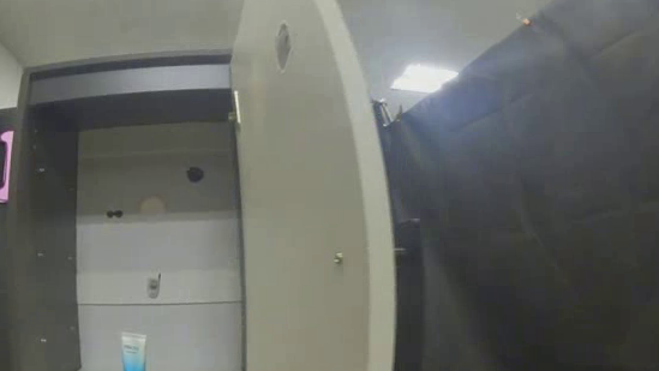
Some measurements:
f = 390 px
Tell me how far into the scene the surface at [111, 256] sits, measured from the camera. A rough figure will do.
Depth: 0.28 metres.
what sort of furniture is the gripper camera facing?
an open cabinet
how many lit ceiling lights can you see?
just one
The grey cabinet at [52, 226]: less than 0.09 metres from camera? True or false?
False
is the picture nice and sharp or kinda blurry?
it's a bit soft and blurry, without much fine detail.
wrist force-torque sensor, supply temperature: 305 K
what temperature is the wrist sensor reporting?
305 K
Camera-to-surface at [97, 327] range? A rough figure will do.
Maybe 0.26 metres.
